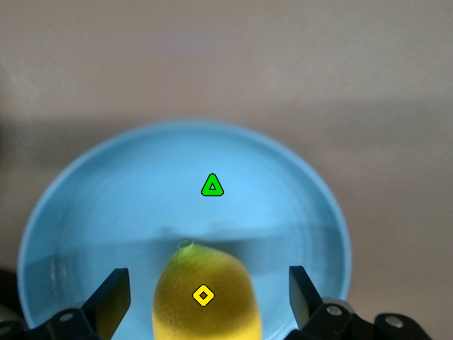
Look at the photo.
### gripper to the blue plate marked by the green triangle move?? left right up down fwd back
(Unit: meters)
The fingertips need to go 0.00 m right, 0.05 m up and 0.02 m forward.

